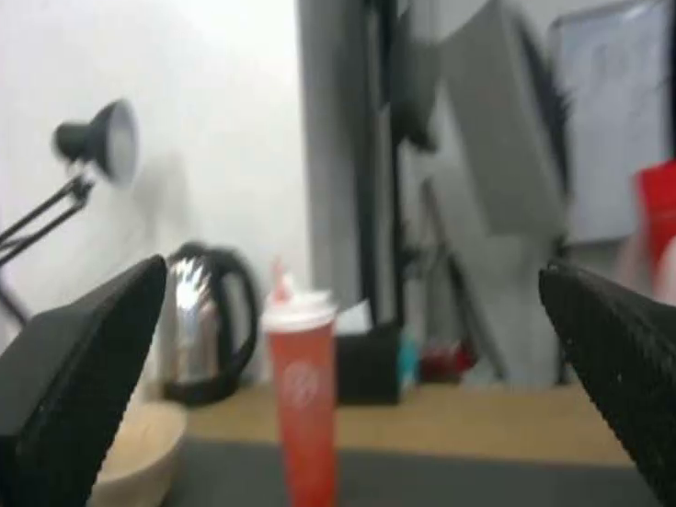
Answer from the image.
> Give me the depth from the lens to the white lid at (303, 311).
The white lid at (303, 311) sits about 47.5 cm away.
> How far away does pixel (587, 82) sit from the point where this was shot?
Roughly 270.7 cm from the viewpoint.
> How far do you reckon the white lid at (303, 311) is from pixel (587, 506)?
Roughly 35.0 cm in a straight line.
